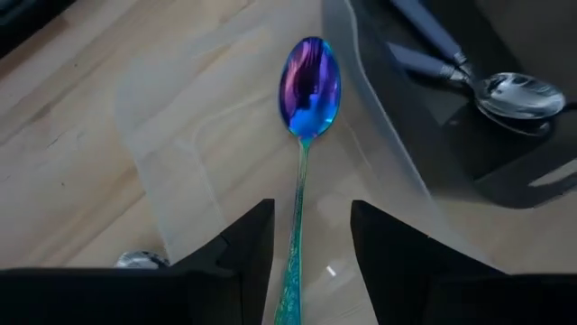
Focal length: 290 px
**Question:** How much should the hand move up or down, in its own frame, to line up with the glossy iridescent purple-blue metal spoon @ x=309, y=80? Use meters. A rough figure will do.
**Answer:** 0.04 up

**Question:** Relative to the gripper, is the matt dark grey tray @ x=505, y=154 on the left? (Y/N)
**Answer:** N

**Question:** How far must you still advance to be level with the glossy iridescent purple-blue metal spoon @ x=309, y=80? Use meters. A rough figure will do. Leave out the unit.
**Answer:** 0.10

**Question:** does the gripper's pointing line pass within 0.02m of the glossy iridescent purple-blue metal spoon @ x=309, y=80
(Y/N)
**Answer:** N

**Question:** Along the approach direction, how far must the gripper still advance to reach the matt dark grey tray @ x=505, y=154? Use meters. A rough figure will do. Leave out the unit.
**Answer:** 0.10

